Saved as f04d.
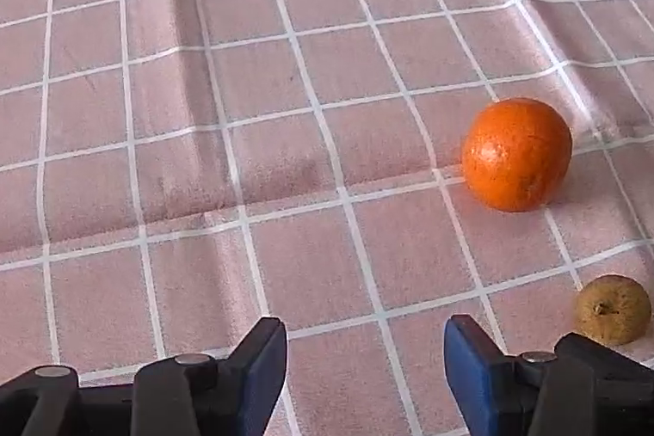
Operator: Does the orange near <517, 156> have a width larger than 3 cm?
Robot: yes
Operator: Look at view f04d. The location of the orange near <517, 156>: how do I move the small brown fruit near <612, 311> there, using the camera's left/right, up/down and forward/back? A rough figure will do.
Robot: left 3 cm, then up 5 cm, then forward 1 cm
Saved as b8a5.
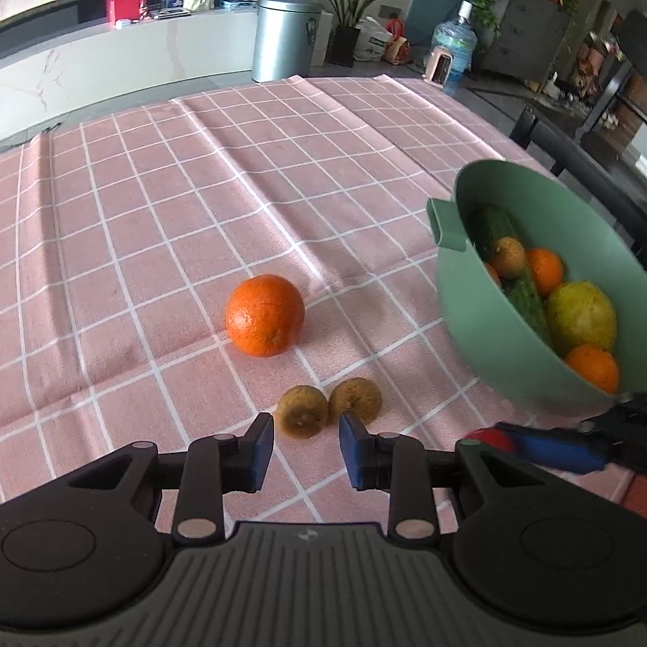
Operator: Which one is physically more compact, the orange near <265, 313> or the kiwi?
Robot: the kiwi
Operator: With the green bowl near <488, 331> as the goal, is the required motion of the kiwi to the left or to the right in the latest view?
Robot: right
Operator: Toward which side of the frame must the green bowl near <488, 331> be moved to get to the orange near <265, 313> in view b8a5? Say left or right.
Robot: left
